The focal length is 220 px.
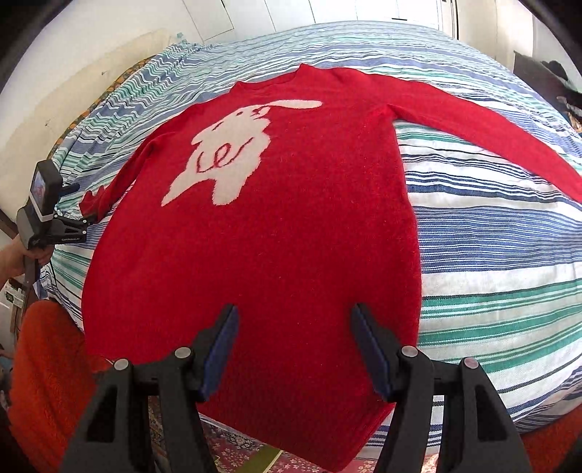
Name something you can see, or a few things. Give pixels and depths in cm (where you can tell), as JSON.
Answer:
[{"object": "white rabbit design", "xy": [232, 149], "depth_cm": 22.5}, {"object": "orange blanket", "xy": [47, 370]}, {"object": "patterned rug", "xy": [232, 451]}, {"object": "striped bed cover", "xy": [490, 237]}, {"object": "red knitted sweater", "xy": [276, 218], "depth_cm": 15.4}]

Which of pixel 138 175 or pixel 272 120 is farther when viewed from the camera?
pixel 138 175

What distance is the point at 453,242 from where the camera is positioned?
11.8 cm

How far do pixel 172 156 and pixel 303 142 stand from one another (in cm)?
19.9

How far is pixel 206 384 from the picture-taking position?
0.200ft

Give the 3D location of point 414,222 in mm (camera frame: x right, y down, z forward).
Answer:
(75, -17, 124)

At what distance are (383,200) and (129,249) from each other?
0.790ft

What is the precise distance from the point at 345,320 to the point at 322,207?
2.99 inches

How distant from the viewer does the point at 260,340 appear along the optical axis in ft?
0.39

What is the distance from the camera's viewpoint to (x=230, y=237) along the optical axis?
15.7 centimetres

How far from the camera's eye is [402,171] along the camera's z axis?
0.480 feet

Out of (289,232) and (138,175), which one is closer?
(289,232)

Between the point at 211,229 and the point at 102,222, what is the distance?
0.27m

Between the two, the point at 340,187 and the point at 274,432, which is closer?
the point at 274,432

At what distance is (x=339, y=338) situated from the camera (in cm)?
10.8

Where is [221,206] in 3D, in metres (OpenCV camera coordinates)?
(-0.059, -0.036, 0.176)

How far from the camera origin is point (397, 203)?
134 mm

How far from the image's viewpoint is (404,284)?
0.11 meters
